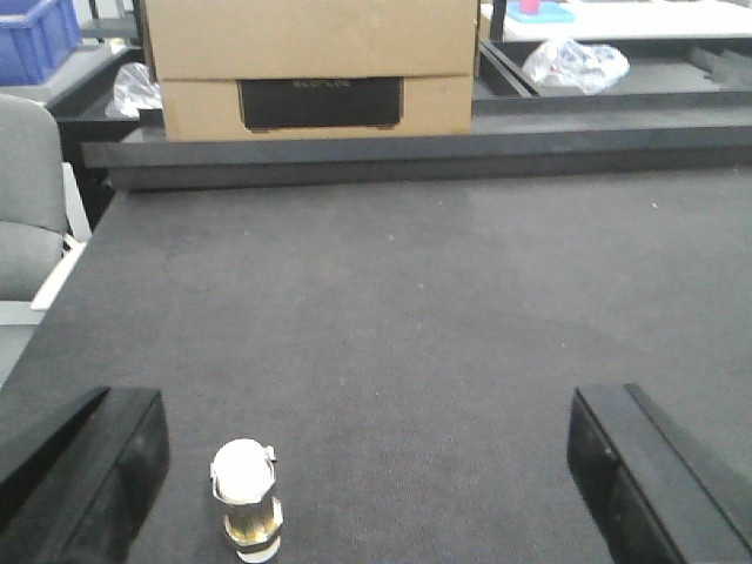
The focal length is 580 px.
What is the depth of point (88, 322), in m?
0.630
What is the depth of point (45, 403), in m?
0.533
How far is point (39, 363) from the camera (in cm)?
57.9
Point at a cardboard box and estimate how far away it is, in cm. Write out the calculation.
Position in the image: (311, 60)
Endpoints: (153, 70), (472, 70)
Size in pixels = 472 − 153 = 319 px
Real size ≈ 45.1 cm
Depth = focal length × real size / size in pixels = 580 × 45.1 / 319 = 82.0 cm
